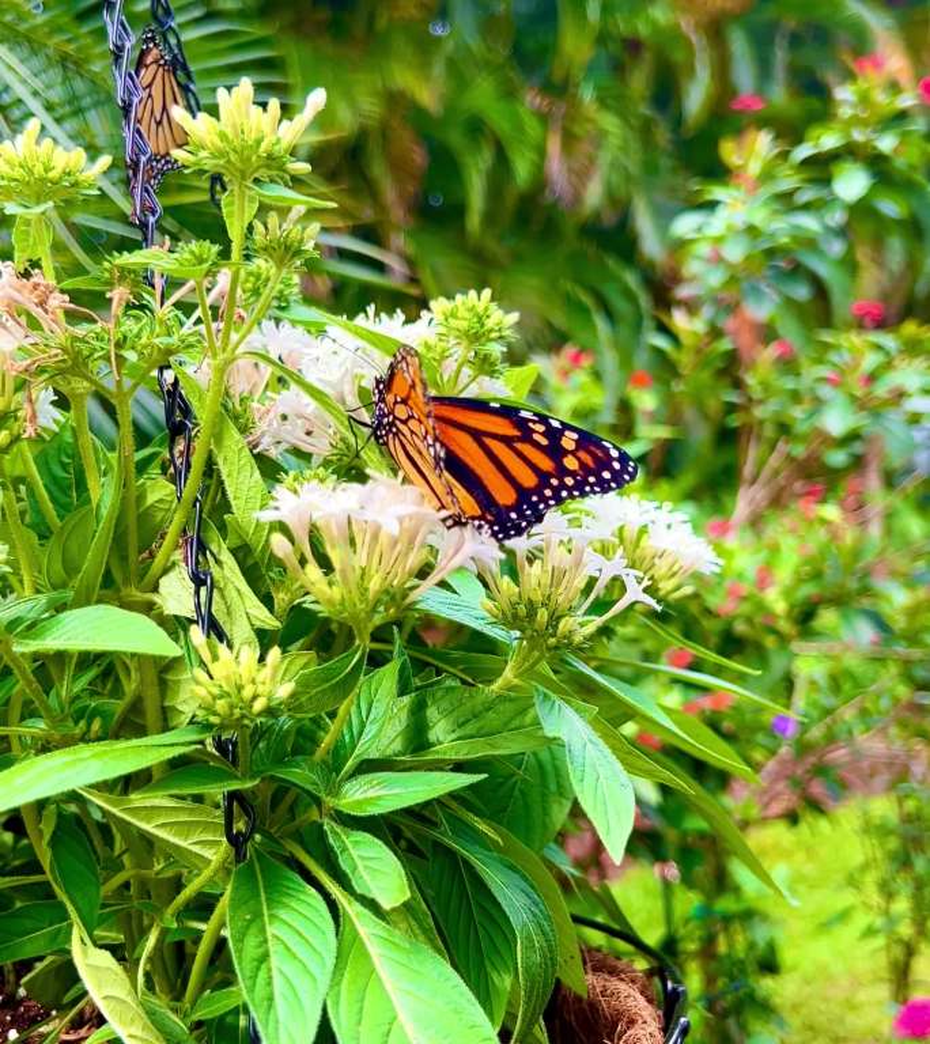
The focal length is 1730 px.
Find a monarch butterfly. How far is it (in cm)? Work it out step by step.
Position in the image: (488, 454)
Opposite edges: (374, 413), (622, 487)
Span in pixels = √((622 − 374)² + (487 − 413)²) = 259 px
Actual span ≈ 6.6 cm
Distance from the camera = focal length × actual span / span in pixels = 1730 × 6.6 / 259 = 44.1 cm
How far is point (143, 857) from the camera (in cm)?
46.0
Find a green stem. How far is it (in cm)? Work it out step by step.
Position in the image: (192, 476)
Opposite edges: (151, 590), (227, 362)
Span in pixels = √((227 − 151)² + (590 − 362)²) = 240 px
Actual span ≈ 6.0 cm
Distance from the camera = focal length × actual span / span in pixels = 1730 × 6.0 / 240 = 43.2 cm
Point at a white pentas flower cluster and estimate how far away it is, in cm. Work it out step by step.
Position in the image: (366, 547)
Opposite edges: (260, 517), (494, 555)
Span in pixels = √((494 − 260)² + (555 − 517)²) = 237 px
Actual span ≈ 5.6 cm
Distance from the camera = focal length × actual span / span in pixels = 1730 × 5.6 / 237 = 40.9 cm
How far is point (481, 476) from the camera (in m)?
0.441
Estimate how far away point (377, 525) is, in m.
0.404
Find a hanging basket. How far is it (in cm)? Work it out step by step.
Position in the image: (620, 999)
Opposite edges: (549, 1003), (685, 995)
Span in pixels = √((685 − 549)² + (1003 − 995)²) = 136 px
Actual span ≈ 4.2 cm
Distance from the camera = focal length × actual span / span in pixels = 1730 × 4.2 / 136 = 53.4 cm
